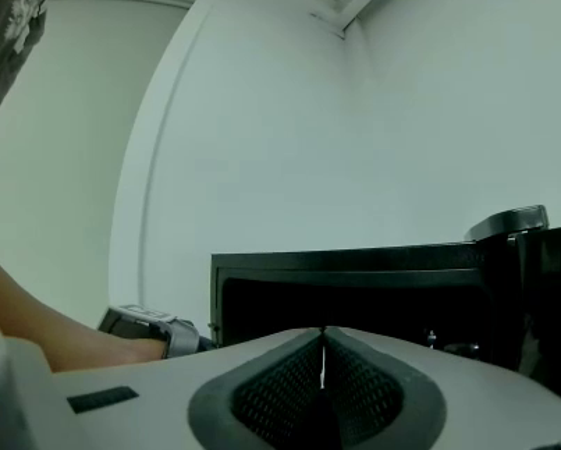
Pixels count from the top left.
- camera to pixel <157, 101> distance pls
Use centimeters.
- It's roughly 77.1 centimeters from the lens.
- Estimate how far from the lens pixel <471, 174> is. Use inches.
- Its depth is about 21.9 inches.
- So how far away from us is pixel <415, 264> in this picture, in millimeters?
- It's 148 millimeters away.
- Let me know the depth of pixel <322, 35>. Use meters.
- Looks like 1.160 meters.
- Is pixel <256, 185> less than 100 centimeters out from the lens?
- Yes.
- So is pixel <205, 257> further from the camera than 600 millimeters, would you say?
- Yes.
